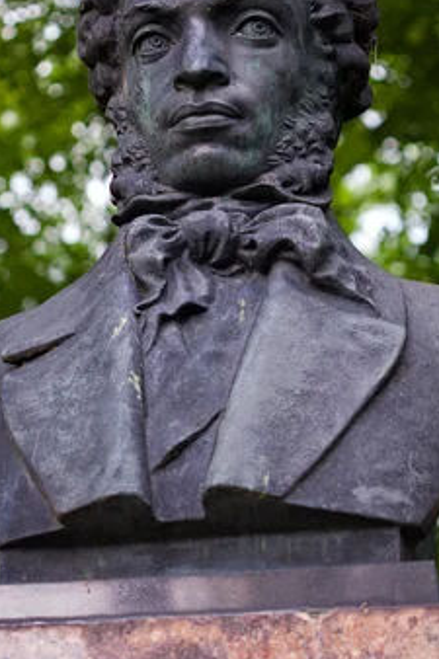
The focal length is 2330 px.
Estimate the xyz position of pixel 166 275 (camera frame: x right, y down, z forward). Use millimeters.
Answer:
(-140, -143, 6217)

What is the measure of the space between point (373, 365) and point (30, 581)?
1.03m

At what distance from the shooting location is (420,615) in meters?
5.42

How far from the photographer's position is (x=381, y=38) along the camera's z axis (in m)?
12.2

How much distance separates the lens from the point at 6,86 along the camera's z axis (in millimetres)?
13985

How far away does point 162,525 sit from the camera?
19.1 ft

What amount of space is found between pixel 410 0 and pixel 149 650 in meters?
7.32

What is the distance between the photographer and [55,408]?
6.09m

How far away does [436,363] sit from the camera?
6035 millimetres

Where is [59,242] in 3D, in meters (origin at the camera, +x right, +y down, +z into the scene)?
(-1.02, -0.56, 14.94)

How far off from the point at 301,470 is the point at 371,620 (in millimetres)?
456

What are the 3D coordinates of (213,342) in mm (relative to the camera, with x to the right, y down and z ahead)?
(-15, 33, 6091)

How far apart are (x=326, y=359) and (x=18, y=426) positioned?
835mm

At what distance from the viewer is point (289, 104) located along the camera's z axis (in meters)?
6.45

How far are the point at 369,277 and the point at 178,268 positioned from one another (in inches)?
20.6

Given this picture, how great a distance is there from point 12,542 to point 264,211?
113 centimetres

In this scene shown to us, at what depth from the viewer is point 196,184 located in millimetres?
6339

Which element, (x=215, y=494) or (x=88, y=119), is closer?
(x=215, y=494)

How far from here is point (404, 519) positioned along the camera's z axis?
5.68 m

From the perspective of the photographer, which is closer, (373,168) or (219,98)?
(219,98)
